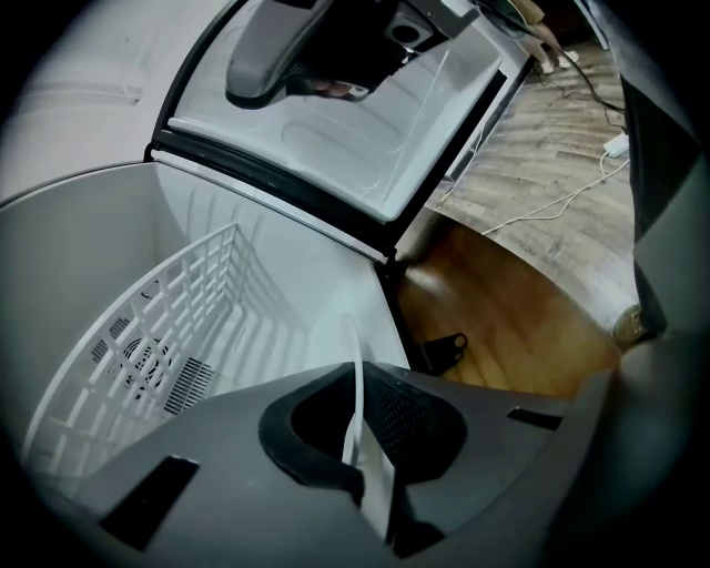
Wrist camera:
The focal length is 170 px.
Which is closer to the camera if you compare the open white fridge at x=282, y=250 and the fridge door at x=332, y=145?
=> the fridge door
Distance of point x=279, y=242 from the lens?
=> roughly 24.7 cm
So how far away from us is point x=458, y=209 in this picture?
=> roughly 125.2 cm
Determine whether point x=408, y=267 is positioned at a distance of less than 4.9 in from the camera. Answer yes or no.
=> no
